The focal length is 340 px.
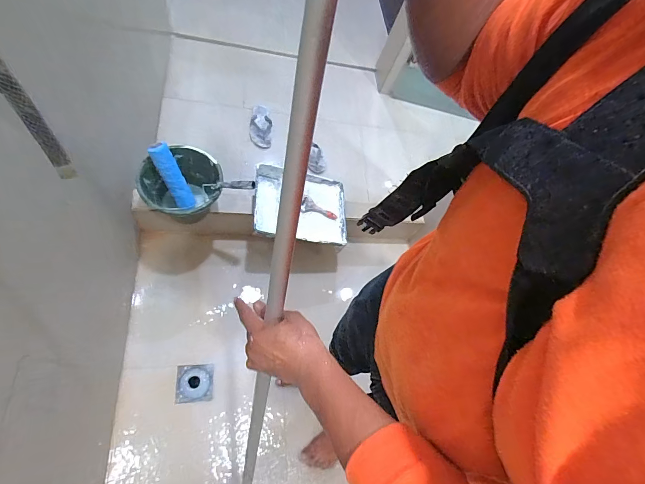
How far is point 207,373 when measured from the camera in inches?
45.26

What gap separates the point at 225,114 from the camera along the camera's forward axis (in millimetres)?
1599

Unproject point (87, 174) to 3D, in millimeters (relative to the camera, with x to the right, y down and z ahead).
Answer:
(-962, -277, 1383)

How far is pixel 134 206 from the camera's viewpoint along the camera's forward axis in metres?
1.170

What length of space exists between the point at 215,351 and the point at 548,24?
1.208 metres

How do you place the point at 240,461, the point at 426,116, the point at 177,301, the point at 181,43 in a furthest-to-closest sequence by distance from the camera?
the point at 426,116 > the point at 181,43 > the point at 177,301 > the point at 240,461

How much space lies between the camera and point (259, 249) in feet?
4.495

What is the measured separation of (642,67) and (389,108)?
1.832 meters

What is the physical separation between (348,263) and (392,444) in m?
1.181

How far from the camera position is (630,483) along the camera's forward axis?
0.475 feet

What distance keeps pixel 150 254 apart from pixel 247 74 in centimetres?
95.5

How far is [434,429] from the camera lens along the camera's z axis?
13.07 inches

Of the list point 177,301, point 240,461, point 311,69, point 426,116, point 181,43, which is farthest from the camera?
point 426,116

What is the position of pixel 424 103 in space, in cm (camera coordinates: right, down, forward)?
(57.2, -78.0, 189.9)

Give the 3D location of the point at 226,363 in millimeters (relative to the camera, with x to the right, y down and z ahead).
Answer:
(-334, 422, 1180)

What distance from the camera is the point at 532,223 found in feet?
0.697

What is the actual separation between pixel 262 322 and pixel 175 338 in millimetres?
859

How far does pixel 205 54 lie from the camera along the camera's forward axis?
1.542 meters

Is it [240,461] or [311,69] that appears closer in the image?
[311,69]

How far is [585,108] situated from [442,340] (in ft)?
0.669

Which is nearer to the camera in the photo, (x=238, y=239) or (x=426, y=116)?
(x=238, y=239)

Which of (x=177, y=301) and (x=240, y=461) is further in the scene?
(x=177, y=301)

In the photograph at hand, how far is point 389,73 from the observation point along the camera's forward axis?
6.009 feet
